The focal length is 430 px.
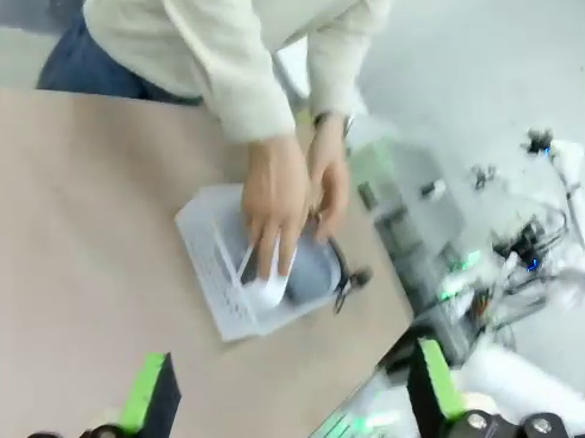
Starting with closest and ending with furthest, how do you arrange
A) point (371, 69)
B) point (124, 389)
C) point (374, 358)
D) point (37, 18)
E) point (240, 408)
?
point (124, 389) → point (240, 408) → point (374, 358) → point (37, 18) → point (371, 69)

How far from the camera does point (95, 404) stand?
0.39m

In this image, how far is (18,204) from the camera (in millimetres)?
414

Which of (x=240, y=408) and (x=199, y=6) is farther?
(x=240, y=408)

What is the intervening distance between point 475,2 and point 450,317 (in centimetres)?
274.8

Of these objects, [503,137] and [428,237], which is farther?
[503,137]

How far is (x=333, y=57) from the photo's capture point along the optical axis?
727 mm

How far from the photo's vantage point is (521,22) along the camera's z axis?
3109mm

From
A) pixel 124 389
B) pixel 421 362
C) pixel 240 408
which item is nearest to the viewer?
pixel 421 362

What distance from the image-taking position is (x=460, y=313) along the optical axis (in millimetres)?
2193

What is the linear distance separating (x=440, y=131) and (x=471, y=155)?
0.35 metres

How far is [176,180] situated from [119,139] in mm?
109

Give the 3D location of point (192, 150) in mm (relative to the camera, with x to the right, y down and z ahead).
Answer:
(-166, -115, 703)

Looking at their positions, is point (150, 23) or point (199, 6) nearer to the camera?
point (199, 6)

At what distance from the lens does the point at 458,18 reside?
338.0cm

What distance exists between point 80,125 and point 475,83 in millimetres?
3582

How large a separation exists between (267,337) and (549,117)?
336.9cm

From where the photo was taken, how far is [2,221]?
39.0cm

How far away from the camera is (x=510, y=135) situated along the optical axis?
3256 mm

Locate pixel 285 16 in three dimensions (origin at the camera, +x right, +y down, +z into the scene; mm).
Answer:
(-7, -324, 639)

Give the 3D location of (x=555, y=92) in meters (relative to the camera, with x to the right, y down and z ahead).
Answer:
(2.180, -1.037, 2.997)

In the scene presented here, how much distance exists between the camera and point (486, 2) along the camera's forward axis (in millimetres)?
3217

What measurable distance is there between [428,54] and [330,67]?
132.78 inches
